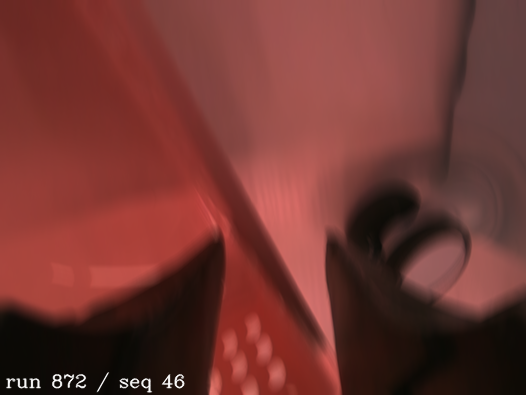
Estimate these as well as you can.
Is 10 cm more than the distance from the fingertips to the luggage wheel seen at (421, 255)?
Yep.
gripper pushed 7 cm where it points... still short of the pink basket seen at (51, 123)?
Nope.
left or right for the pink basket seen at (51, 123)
left
